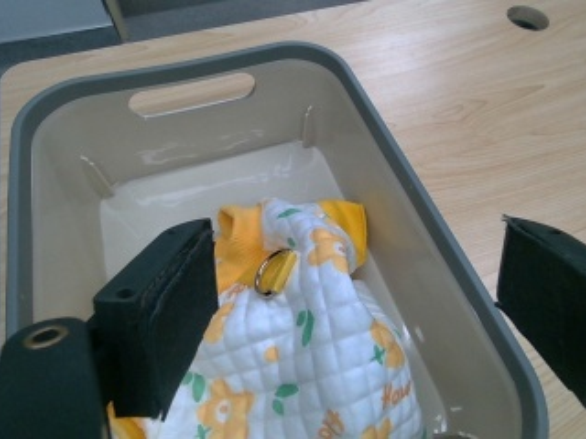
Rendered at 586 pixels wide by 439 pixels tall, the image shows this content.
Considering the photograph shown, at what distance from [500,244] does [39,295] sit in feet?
0.94

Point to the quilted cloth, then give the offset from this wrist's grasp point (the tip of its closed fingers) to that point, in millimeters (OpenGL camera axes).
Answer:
(314,366), offset (-8, -50, -43)

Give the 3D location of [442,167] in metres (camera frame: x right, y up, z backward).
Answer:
(0.124, 0.043, -0.322)

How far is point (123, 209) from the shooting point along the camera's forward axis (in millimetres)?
295

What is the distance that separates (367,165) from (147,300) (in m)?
0.20

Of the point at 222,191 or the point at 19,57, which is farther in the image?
the point at 19,57

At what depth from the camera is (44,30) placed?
122.6cm

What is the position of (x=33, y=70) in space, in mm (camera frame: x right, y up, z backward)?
(-237, 137, -378)

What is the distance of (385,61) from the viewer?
0.39 metres

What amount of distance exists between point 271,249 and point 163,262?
13.6 cm

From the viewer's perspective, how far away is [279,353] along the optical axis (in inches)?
6.73

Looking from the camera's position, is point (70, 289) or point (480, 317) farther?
point (70, 289)

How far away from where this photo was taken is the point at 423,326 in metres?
0.23

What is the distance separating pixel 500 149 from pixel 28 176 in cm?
34.1

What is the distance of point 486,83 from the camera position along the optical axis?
0.38 m

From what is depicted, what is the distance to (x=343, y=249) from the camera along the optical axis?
0.18 metres

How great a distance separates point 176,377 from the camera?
0.08 metres

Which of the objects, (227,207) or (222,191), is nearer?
(227,207)
